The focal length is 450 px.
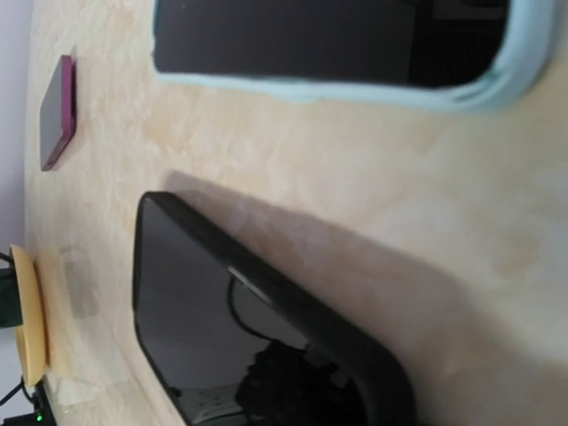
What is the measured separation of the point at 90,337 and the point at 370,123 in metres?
0.303

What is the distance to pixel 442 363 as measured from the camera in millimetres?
90

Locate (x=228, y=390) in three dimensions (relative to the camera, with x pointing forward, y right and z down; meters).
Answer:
(0.133, -0.016, 0.055)

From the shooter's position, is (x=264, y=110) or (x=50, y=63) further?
(x=50, y=63)

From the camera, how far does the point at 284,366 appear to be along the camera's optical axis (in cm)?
10.8

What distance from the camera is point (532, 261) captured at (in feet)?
0.243

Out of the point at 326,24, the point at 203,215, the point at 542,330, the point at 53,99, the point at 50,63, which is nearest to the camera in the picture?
the point at 542,330

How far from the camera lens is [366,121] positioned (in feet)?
0.339

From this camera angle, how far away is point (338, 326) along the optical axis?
0.339 feet

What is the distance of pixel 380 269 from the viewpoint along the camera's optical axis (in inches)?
4.03

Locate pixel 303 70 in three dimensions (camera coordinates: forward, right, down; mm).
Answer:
(101, 6, -33)

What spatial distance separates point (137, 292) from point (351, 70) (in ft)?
0.496

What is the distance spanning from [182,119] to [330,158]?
87 millimetres

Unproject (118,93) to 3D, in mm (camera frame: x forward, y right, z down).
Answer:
(246, -92, -68)

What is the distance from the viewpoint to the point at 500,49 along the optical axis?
64 mm

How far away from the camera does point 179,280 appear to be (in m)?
0.158

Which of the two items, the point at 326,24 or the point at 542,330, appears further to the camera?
the point at 326,24

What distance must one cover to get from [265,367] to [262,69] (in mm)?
78

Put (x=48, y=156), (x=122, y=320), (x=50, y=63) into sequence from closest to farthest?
(x=122, y=320) → (x=48, y=156) → (x=50, y=63)

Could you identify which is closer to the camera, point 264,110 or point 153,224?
point 264,110

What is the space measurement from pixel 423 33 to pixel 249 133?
7.6 centimetres

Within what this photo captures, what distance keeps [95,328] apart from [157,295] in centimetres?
16.8

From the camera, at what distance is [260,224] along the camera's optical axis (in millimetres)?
139
